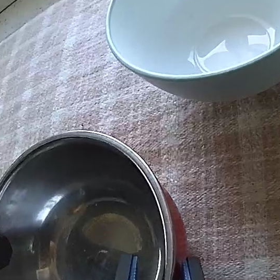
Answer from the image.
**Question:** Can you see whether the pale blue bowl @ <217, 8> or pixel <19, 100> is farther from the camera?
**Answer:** pixel <19, 100>

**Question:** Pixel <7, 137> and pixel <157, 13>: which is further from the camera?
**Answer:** pixel <7, 137>

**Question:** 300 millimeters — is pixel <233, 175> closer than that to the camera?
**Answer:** Yes

